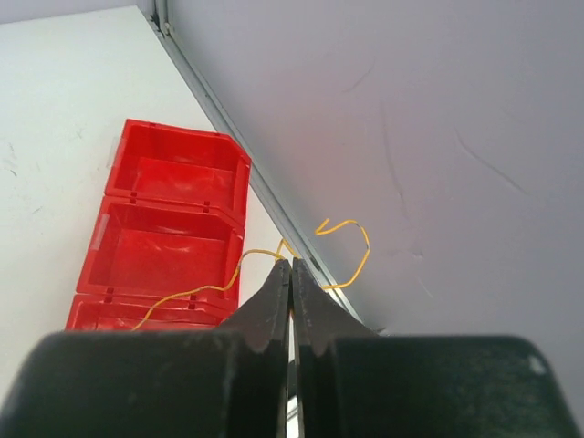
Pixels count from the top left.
<question>Which is nearer in depth, the spot at pixel (378, 192) or the spot at pixel (215, 20)?</question>
<answer>the spot at pixel (378, 192)</answer>
<question>Who's farther from the camera here, the spot at pixel (461, 57) or the spot at pixel (140, 73)?</question>
<answer>the spot at pixel (140, 73)</answer>
<question>As seen in the photo, which lies farther from the camera: the spot at pixel (191, 258) or the spot at pixel (51, 36)?</question>
<answer>the spot at pixel (51, 36)</answer>
<question>Distance of the spot at pixel (191, 258) relative to the spot at pixel (215, 20)? A rough figure will do.</question>
<answer>379 millimetres</answer>
<question>Find the distance between the spot at pixel (461, 57) and the spot at pixel (264, 211). A rough figure will do.</question>
<answer>363 millimetres</answer>
<question>distance from camera to the spot at pixel (264, 211)? A rough figure will do.</question>
<answer>569 millimetres</answer>
